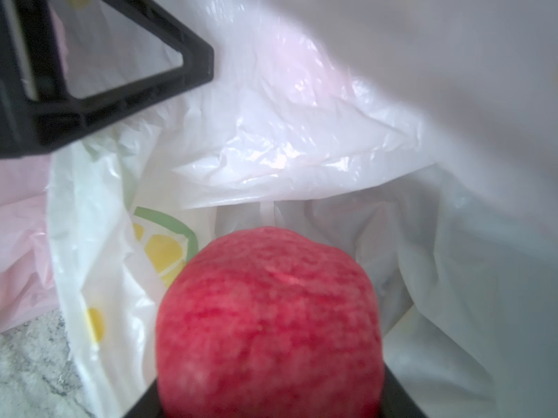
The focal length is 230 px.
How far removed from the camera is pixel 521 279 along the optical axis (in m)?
0.137

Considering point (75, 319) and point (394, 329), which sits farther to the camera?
point (394, 329)

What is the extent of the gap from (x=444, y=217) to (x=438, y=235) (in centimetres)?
1.1

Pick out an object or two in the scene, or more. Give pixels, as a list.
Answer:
- apple (268,317)

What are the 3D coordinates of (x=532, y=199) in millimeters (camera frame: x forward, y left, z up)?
(141, -149, 5)

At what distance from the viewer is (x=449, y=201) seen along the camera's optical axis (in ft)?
0.492

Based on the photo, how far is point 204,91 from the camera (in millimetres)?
121

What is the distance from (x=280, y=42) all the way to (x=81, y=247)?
0.118m

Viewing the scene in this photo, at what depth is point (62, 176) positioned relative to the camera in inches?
3.52

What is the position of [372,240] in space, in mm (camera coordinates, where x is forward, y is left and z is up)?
(156, -62, -19)

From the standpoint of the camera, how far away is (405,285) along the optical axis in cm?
15.1

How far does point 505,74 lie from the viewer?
0.502ft

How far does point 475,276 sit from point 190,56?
0.193 m

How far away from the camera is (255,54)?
4.50 inches

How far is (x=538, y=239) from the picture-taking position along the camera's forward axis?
5.43 inches

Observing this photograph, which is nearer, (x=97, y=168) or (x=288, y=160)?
(x=97, y=168)

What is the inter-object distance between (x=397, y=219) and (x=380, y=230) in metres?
0.013

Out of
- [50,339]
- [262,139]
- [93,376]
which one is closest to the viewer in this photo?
[93,376]
